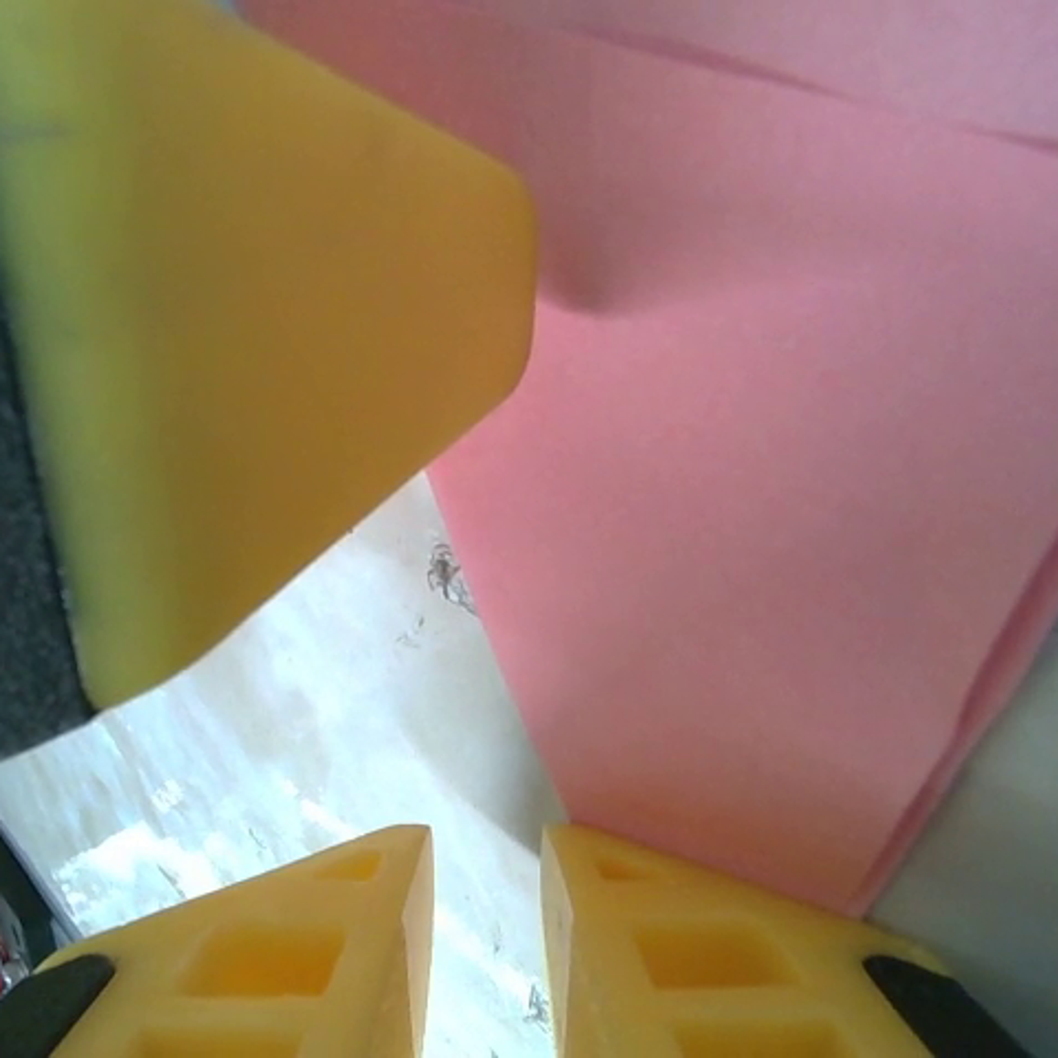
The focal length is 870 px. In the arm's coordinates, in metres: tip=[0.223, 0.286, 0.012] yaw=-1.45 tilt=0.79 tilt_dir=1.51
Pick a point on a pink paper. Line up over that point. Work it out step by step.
Pink paper: at (851, 342)
Going straight down, the gripper lands at: (524, 844)
Gap right in the image ≈ 0.031 m
Gap up in the image ≈ 0.058 m
Image right, in the arm's axes = (cos(yaw), sin(yaw)) = (cos(-1.45), sin(-1.45)) = (0.121, -0.993)
Image up, in the arm's axes = (-sin(yaw), cos(yaw)) = (0.993, 0.121)
Move = gap right × image right + gap up × image up = 0.031 × (0.121, -0.993) + 0.058 × (0.993, 0.121) = (0.061, -0.024) m
New position = tip + move = (0.223, 0.286) + (0.061, -0.024) = (0.284, 0.262) m
Length of the move = √(0.061² + (-0.024)²) = 0.066 m
Lined up already (within 0.02 m)? 0.066 ≥ 0.02, so no
